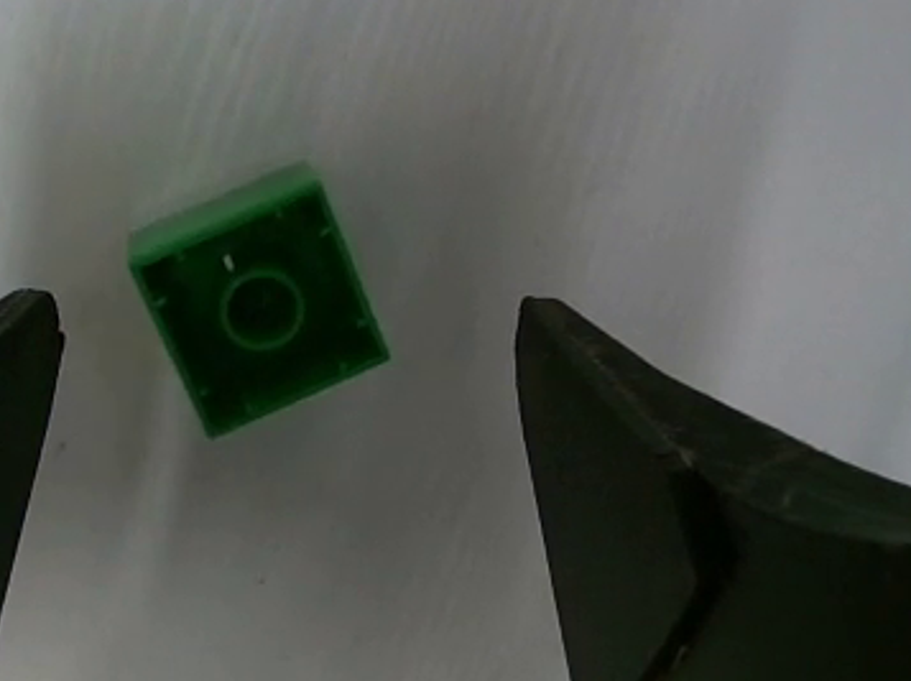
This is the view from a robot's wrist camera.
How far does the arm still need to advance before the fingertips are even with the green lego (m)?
0.007 m
